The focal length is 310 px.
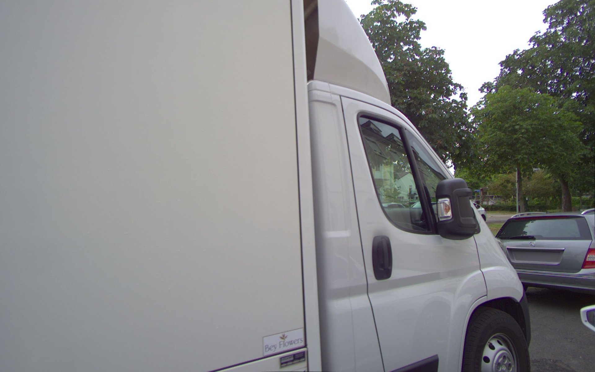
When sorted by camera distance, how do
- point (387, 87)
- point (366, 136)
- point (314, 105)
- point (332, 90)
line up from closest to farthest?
point (314, 105) → point (332, 90) → point (366, 136) → point (387, 87)

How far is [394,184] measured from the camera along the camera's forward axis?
1.66m

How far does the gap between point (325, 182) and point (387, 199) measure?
1.09 ft

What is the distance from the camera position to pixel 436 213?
1870 mm

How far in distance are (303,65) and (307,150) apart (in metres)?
0.42

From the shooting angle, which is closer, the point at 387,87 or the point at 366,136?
the point at 366,136

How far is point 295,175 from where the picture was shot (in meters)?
1.20

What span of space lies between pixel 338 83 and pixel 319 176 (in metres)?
0.63

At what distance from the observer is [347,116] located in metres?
1.57

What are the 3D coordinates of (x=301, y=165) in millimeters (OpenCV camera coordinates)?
(10, -102, 1422)

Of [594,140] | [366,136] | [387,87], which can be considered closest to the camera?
[366,136]

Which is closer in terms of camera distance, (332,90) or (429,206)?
(332,90)

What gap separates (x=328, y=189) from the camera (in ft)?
4.47

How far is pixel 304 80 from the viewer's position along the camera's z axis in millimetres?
1677

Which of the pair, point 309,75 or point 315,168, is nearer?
point 315,168

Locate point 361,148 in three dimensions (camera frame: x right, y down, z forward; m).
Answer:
(0.34, -0.21, 1.67)

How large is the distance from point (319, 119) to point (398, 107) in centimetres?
80

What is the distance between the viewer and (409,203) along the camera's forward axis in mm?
1903

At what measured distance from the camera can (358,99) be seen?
1785mm

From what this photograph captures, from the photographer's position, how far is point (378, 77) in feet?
6.62

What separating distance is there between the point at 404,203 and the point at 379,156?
0.62m

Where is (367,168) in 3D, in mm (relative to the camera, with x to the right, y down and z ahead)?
(376, -104, 1693)

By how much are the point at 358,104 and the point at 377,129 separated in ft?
0.58
